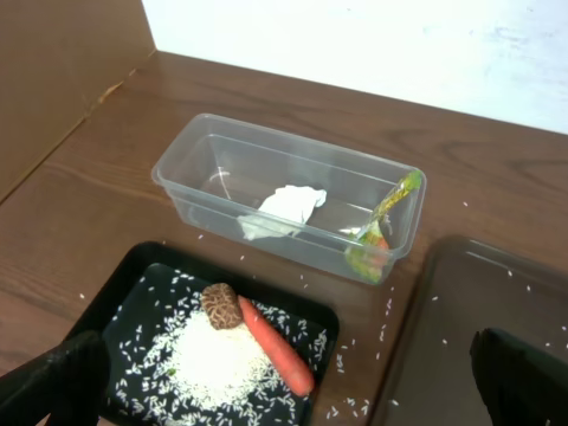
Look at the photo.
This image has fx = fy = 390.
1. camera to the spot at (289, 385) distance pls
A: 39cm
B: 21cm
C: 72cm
A: 39cm
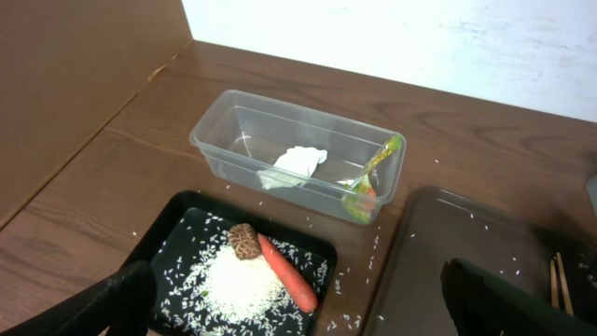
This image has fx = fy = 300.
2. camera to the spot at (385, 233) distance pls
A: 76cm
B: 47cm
B: 47cm
